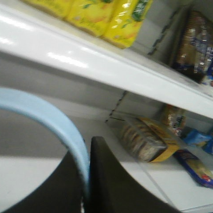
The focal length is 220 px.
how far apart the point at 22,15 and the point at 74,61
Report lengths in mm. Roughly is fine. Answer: around 62 millimeters
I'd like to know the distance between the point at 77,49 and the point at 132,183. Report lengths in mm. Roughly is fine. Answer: around 158 millimeters
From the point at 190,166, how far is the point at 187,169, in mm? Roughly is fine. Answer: around 15 millimeters
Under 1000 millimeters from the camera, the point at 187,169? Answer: yes
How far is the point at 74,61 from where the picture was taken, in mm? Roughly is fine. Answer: around 212 millimeters
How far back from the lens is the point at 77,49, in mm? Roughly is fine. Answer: around 209 millimeters
